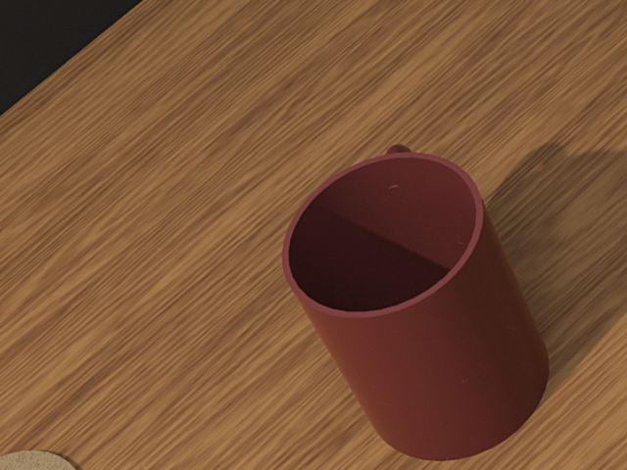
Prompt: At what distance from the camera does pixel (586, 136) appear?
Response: About 86.0 cm.

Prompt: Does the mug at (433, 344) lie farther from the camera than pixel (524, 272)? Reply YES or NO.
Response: NO

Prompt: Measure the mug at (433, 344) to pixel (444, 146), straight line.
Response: ~21.4 cm

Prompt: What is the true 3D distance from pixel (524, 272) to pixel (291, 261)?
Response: It comes to 14.6 cm.

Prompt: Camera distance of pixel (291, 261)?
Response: Close to 72.5 cm.

